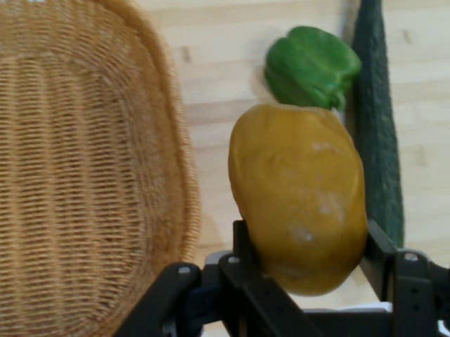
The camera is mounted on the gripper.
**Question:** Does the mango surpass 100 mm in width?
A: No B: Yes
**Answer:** A

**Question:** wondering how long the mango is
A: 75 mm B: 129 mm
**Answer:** A

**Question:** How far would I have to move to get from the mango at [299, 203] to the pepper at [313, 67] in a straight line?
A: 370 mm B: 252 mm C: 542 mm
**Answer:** B

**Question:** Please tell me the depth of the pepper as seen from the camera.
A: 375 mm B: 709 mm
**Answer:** A

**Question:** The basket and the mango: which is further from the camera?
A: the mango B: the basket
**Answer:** B

